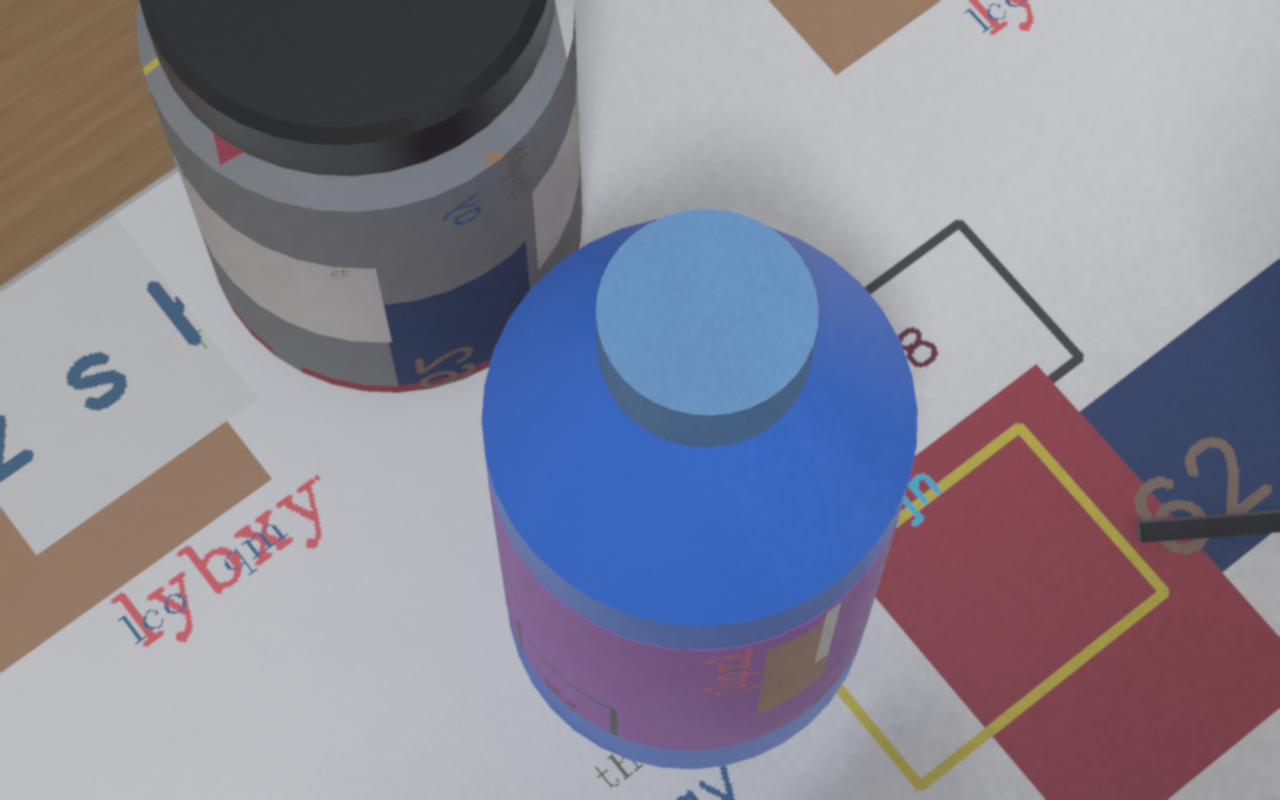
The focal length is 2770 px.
Is the spot at pixel (584, 145) out past 340mm from the camera? Yes or no?
=> Yes
Length of the straight line joining the bottle seen at (695, 483) and the spot at pixel (817, 548) (millimeters)?
=> Approximately 23mm
Estimate depth: the bottle seen at (695, 483). (in millimeters)
=> Approximately 386mm
